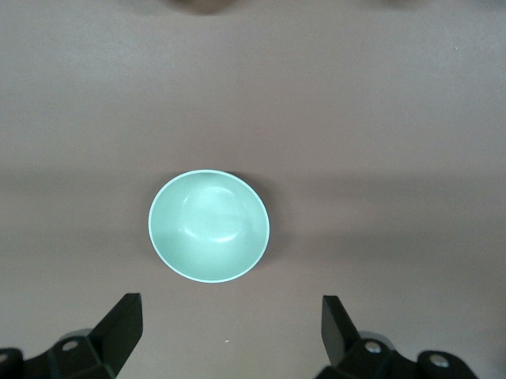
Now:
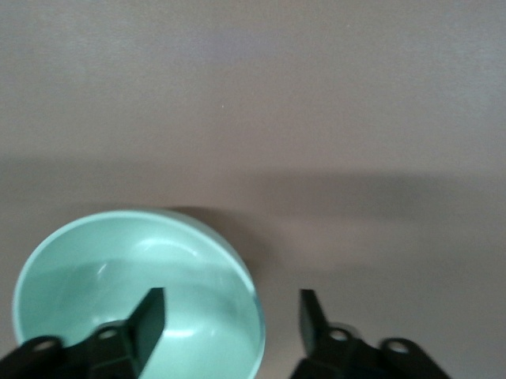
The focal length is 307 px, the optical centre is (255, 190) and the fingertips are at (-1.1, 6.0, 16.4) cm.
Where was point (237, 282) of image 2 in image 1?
[257, 208]
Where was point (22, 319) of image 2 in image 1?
[151, 226]
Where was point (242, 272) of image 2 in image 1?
[261, 203]
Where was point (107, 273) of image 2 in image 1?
[188, 205]
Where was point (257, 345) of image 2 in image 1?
[264, 240]
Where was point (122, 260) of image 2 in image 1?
[194, 197]
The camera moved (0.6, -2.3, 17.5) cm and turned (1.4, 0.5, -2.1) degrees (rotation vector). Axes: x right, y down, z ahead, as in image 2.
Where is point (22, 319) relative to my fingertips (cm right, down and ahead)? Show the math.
Same point in image 1: (151, 226)
Lens distortion: small
With the camera's turn undone = (151, 226) rotated by (-1.4, -0.5, 2.1) degrees = (146, 230)
Disparity in x = 146 - 22 = 124 px
Pixels from centre = 146 - 255 = -109 px
Depth = (focal length × move right - pixels from centre × move ahead) / disparity = (307 × 0.6 - (-109) × 17.5) / 124 = (184.2 - (-1907.5)) / 124 = 2091.7 / 124 = 16.9 cm
Right of the camera ≈ -13.0 cm
Down from the camera ≈ 7.2 cm
From the fingertips = (right, down, depth) - fingertips = (-13.0, 7.2, 16.9) - (-1.1, 6.0, 16.4) = (-11.9, 1.2, 0.5) cm
If I closed now, would that point be between the fingertips? no
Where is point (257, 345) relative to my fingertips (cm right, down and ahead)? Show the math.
Same point in image 1: (264, 240)
Lens distortion: small
With the camera's turn undone = (264, 240) rotated by (-1.4, -0.5, 2.1) degrees = (259, 248)
Disparity in y = 248 - 345 = -97 px
Pixels from centre = 248 - 190 = 58 px
Depth = (focal length × move down - pixels from centre × move ahead) / disparity = (307 × (-2.3) - 58 × 17.5) / (-97) = (-706.1 - 1015) / (-97) = -1721.1 / (-97) = 17.7 cm
Right of the camera = (x - centre x) × depth / focal length = (257 - 255) × 17.7 / 307 = 0.1 cm
Down from the camera = (y - centre y) × depth / focal length = (345 - 190) × 17.7 / 307 = 8.9 cm
From the fingertips = (right, down, depth) - fingertips = (0.1, 8.9, 17.7) - (-1.1, 6.0, 16.4) = (1.2, 2.9, 1.3) cm
If I closed now, would that point be between the fingertips? no
